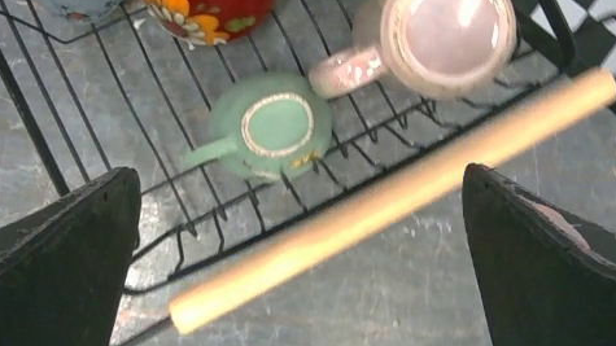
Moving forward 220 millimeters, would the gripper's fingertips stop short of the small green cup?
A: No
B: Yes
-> A
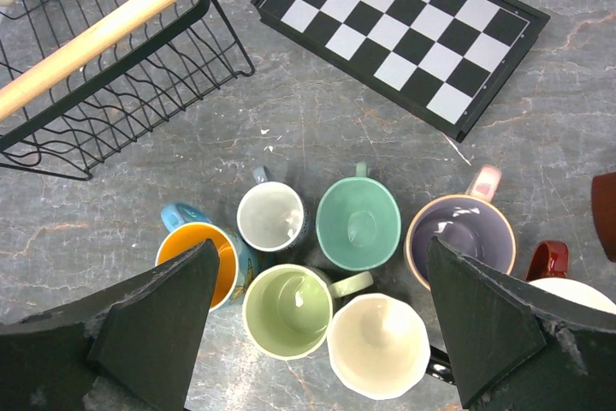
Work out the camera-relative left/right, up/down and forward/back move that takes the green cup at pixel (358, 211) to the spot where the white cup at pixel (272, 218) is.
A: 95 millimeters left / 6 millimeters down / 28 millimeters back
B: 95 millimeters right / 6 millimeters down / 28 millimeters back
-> A
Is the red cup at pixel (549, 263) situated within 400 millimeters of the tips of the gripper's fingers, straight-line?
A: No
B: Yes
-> B
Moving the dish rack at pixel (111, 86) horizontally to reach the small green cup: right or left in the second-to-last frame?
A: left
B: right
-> B
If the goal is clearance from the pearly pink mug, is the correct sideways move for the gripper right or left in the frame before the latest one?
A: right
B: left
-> B
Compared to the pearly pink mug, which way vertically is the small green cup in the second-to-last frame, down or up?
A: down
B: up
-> A
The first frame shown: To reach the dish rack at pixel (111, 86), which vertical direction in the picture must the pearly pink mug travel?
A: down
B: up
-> A
